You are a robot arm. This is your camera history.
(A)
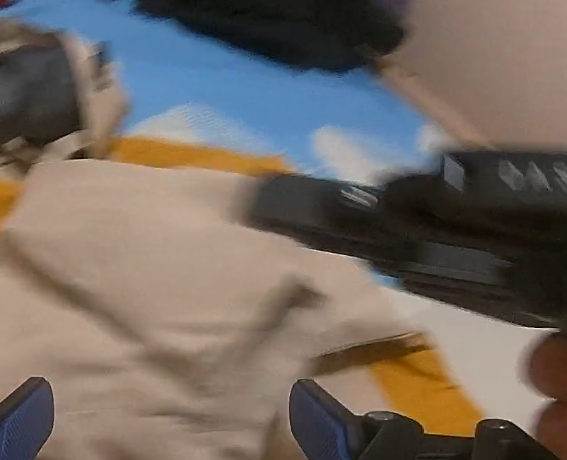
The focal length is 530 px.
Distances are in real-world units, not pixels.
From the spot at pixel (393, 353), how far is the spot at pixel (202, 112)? The distance is about 397 mm.
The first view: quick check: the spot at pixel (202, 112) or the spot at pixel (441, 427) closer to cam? Pretty sure it's the spot at pixel (441, 427).
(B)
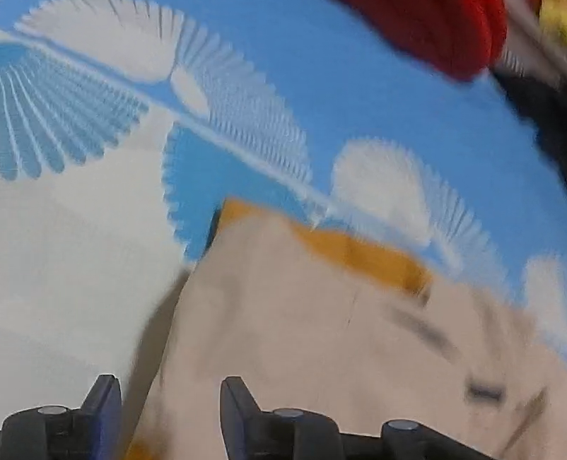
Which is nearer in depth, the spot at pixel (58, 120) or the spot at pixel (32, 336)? It looks like the spot at pixel (32, 336) is nearer.
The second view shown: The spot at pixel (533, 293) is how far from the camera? About 635 mm.
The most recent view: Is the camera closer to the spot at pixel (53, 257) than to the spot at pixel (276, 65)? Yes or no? yes
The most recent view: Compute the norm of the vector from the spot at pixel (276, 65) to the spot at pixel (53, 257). Roughly 354 mm.
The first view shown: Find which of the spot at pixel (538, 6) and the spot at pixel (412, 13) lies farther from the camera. I'd go with the spot at pixel (412, 13).
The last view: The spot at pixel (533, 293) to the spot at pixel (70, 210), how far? It comes to 574 mm.
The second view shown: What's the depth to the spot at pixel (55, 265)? 280 mm, roughly.
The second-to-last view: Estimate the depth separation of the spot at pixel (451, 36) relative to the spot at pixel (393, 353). I'd say 1017 mm.
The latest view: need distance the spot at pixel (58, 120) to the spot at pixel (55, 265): Around 118 mm.
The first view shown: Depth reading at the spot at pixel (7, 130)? Looks like 394 mm.
